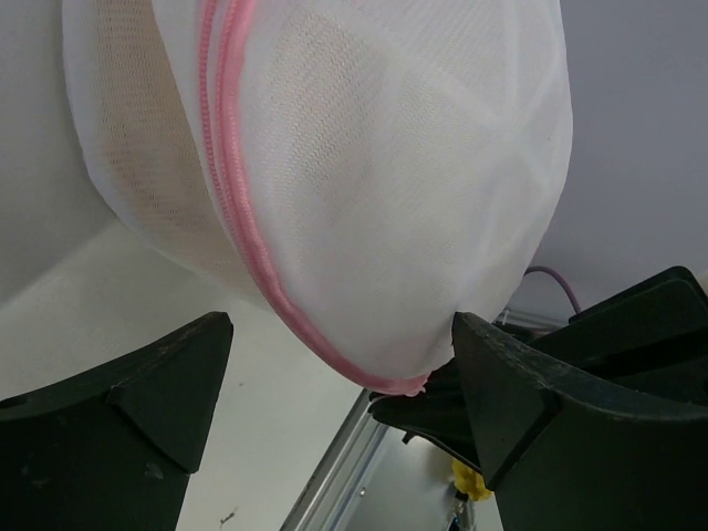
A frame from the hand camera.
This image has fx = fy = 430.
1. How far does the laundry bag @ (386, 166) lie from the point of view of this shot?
approximately 12.2cm
